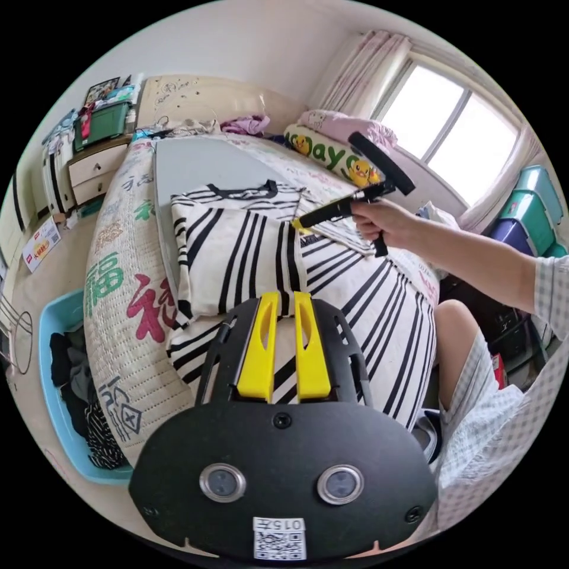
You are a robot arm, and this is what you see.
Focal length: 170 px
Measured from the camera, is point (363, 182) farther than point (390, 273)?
yes

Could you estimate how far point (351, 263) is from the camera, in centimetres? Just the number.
36

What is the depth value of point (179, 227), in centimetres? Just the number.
23

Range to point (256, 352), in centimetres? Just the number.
8

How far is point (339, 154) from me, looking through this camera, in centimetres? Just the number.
102

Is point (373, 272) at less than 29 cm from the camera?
no

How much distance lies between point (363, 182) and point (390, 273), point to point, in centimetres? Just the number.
112

